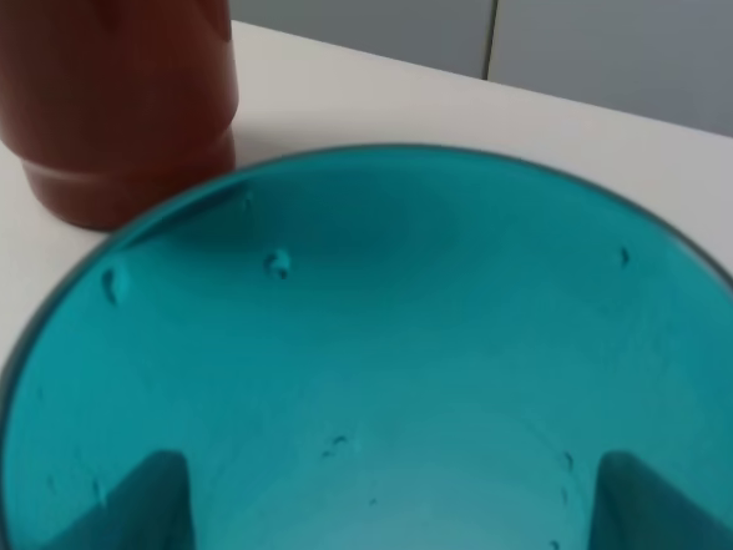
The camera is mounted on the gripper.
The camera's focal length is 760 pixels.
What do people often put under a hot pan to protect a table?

A trivet or heat mat

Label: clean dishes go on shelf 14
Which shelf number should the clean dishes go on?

Clean dishes should go on shelf 14.

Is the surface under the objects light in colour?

Yes, the surface is a pale whitish colour.

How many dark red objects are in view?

Just one

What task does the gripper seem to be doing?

Reaching for or handling a teal dish

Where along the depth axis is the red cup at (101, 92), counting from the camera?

Approximately 19.6 cm

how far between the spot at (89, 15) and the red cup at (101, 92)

Approximately 2.1 cm

